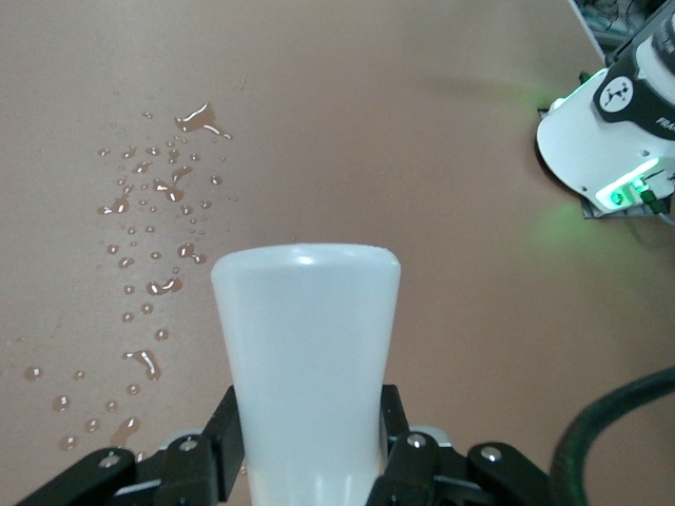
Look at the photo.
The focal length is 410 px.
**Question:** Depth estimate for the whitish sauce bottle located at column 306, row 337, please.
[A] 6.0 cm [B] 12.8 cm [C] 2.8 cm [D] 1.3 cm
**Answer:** B

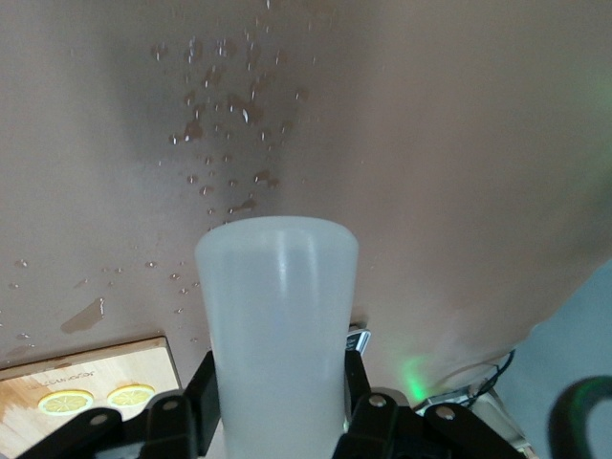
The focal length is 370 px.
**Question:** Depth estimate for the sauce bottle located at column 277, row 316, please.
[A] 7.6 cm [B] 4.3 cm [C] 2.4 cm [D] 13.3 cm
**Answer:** D

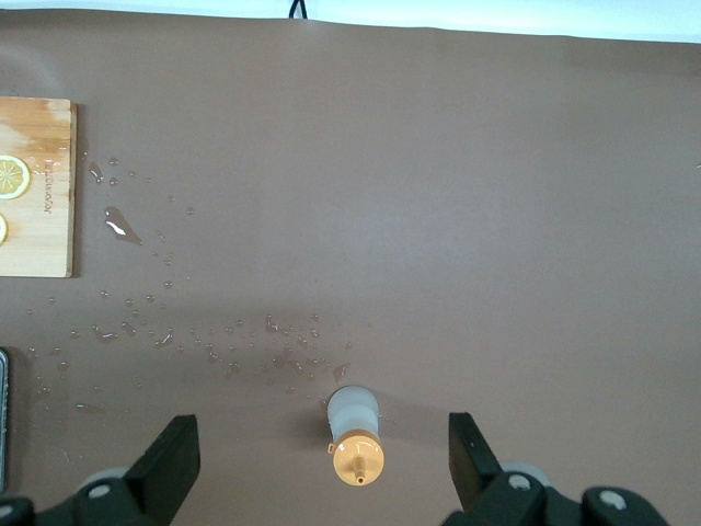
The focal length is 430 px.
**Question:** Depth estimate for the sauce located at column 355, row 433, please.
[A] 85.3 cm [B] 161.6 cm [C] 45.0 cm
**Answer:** C

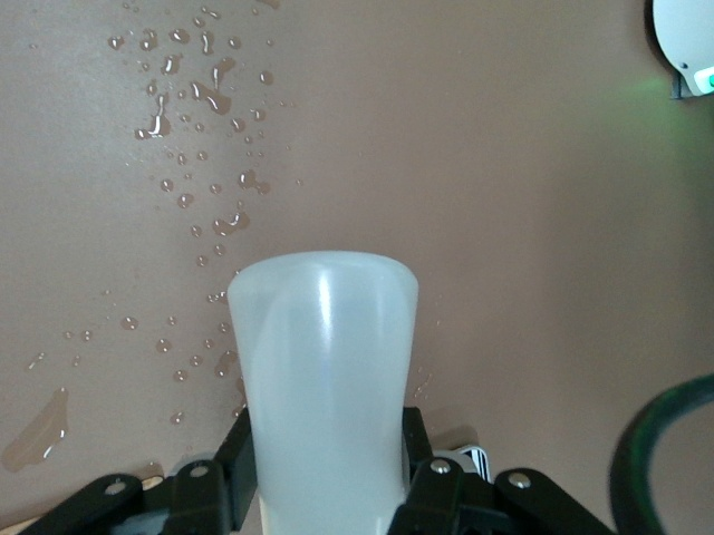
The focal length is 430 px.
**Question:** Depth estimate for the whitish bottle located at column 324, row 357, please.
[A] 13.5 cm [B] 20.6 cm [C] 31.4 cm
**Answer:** A

